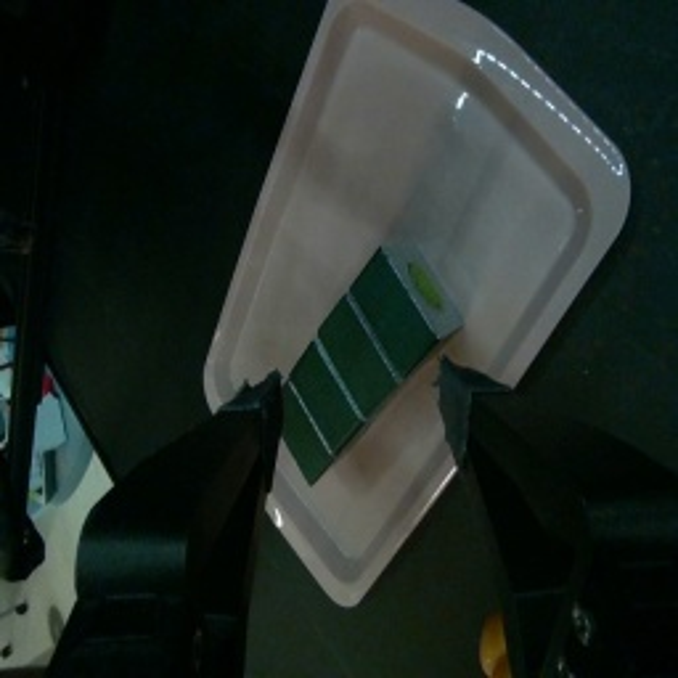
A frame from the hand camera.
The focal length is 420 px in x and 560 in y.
Q: Could you tell me how far apart the spot at (x=279, y=268) and the plate near (x=504, y=160) really are in cm?
A: approximately 13.3 cm
Q: How far back from the spot at (x=560, y=382) is the spot at (x=279, y=268) along the optical axis in cm?
A: approximately 7.9 cm
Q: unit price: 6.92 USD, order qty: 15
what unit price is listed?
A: 6.92 USD
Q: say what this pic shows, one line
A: A dark green striped block with a pale end, looking like a toy sushi roll, lies in a pale tray between two black gripper fingers.
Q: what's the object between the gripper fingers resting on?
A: It's resting on a pale pinkish tray.
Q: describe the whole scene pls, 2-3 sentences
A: A pale pinkish tray sits on a dark surface, holding a green block with light stripes and a green oval on its pale end. Two black gripper fingers reach in from the bottom of the view. The lighting is dim, with some blurry clutter at the left edge and a bit of something orange-yellow at the lower right.
Q: Say the depth of the spot at (x=475, y=247). Report lengths in cm.
A: approximately 18.3 cm
